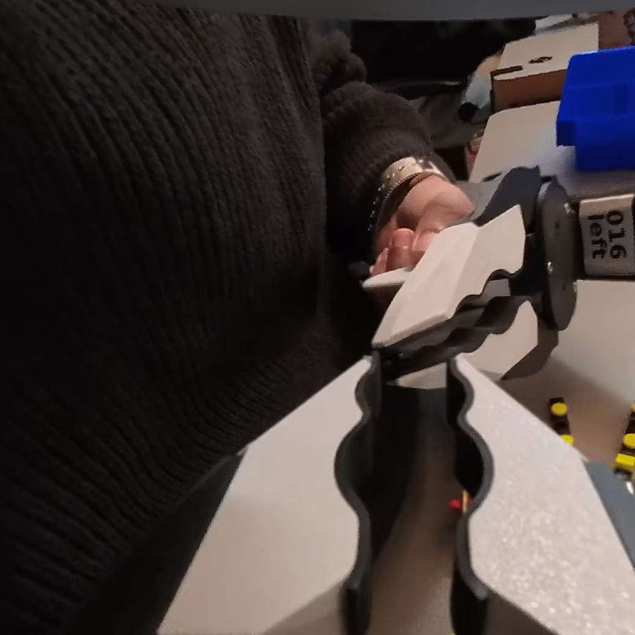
I need to know if point x=67, y=473 is closer than 0.2 m to the camera.
Answer: yes
Measure how far point x=476, y=325 and point x=394, y=447 are from each other. Answer in metres. Roughly is fine.
Answer: 0.10
Order point x=476, y=325 and point x=329, y=514 by distance to the camera: which is closest?
Answer: point x=329, y=514
Roughly how much farther back than point x=299, y=459 is point x=394, y=447? Answer in metres. Roughly is fine.
Answer: 0.17
Hey, which is nearer the camera, point x=227, y=325 or point x=113, y=183?
Answer: point x=113, y=183
Estimate the true distance between point x=227, y=325 and point x=67, y=473. Answer in metres. Roughly is fine.
Answer: 0.07
